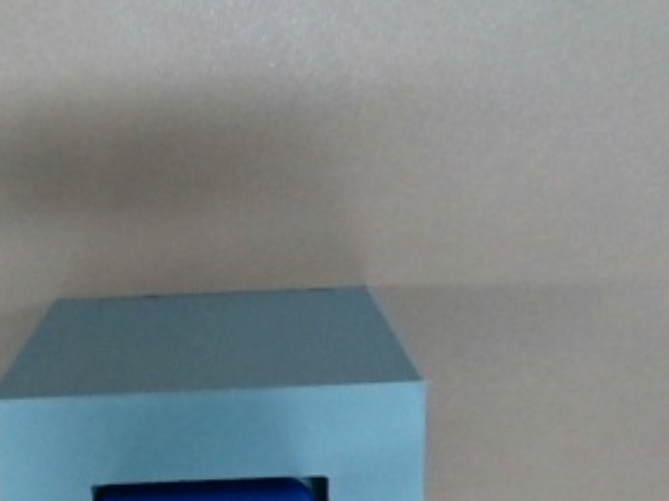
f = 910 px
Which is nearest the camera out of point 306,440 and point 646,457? Point 306,440
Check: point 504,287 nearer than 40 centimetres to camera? Yes
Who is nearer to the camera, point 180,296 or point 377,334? Point 377,334
